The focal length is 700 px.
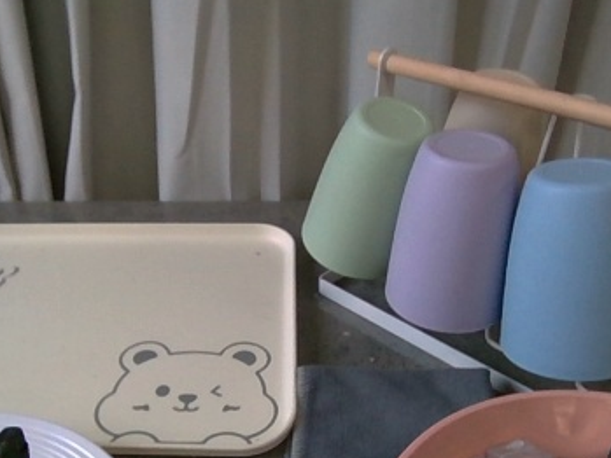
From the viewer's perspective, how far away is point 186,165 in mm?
650

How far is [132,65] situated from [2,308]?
0.250 metres

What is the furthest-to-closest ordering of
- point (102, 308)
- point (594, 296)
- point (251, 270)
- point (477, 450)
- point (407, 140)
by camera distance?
point (251, 270), point (102, 308), point (407, 140), point (594, 296), point (477, 450)

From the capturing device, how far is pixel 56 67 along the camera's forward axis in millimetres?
637

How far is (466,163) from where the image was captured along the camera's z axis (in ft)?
1.252

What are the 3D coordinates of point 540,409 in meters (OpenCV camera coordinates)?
(0.102, 0.079, 0.305)

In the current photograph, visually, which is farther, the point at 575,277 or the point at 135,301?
the point at 135,301

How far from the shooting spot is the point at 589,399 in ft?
1.000

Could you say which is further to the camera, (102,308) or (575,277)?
(102,308)

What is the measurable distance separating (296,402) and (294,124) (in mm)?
304

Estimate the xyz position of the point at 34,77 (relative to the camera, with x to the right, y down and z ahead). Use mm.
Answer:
(-249, -138, 637)

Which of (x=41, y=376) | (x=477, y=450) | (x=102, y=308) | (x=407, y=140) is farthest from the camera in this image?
(x=102, y=308)

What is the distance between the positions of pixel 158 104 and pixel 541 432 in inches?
17.18

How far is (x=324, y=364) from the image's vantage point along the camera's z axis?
1.544ft

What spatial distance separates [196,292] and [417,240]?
215 mm

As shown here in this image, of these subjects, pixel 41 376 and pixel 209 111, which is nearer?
pixel 41 376

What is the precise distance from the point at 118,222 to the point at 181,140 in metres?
0.095

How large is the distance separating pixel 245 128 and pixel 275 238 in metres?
0.106

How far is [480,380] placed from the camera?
431 millimetres

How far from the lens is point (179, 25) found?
57.6cm

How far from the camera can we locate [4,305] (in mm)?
531

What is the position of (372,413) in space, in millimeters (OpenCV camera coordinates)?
(40, 111, 413)

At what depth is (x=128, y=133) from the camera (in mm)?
671
